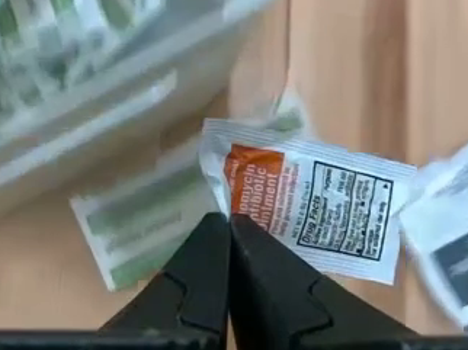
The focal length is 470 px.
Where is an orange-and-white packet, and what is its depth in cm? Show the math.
Location: (321, 193)
Opposite edges: (207, 179), (396, 225)
Size in the image = √((396 − 207)² + (225 − 179)²) = 195 px
True size ≈ 6.5 cm
Depth = focal length × true size ÷ size in the image = 470 × 6.5 ÷ 195 = 15.7 cm
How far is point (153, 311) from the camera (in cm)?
6.3
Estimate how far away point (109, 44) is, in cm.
15.6
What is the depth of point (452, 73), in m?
0.169
